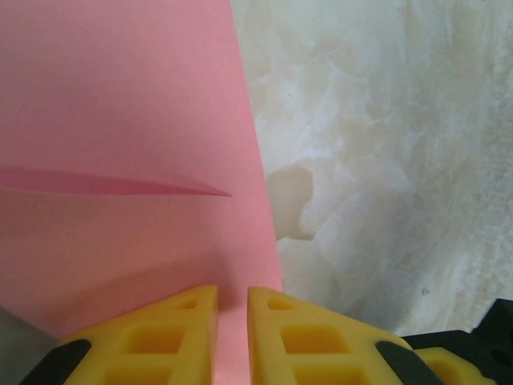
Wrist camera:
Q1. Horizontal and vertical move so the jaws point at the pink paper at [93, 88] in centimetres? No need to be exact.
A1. 3 left, 6 up

